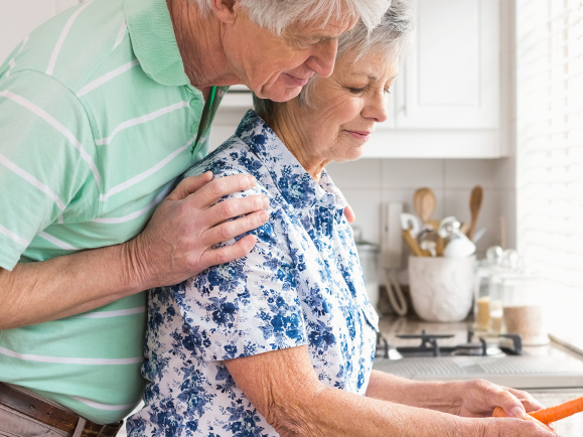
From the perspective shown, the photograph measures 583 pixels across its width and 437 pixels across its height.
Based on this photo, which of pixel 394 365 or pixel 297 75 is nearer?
pixel 297 75

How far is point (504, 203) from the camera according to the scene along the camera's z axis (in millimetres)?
2459

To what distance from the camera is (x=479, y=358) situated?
1.71 m

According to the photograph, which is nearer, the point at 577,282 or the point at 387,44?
the point at 387,44

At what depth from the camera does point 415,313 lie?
2.46 meters

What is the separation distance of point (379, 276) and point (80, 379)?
65.0 inches

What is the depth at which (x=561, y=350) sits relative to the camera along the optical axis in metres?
1.89

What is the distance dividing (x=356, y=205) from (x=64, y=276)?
181cm

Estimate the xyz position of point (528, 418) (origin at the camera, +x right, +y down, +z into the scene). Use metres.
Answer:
(0.30, 0.26, 0.93)

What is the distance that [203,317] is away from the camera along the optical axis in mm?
843

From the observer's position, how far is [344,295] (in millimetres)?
961

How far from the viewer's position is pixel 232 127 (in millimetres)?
2336

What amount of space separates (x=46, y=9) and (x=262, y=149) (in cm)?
151

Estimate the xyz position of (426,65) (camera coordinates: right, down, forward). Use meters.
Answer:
(0.42, -0.47, 2.28)

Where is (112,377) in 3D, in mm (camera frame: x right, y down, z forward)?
(-233, 206, 937)

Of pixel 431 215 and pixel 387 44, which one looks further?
pixel 431 215

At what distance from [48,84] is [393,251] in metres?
1.92

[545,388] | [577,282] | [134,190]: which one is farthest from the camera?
[577,282]

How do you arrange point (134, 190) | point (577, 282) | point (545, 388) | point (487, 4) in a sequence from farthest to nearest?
1. point (487, 4)
2. point (577, 282)
3. point (545, 388)
4. point (134, 190)

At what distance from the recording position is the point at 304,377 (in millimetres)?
823

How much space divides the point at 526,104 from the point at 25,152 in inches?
73.0

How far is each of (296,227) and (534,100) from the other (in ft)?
5.11

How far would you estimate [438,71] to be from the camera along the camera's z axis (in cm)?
229
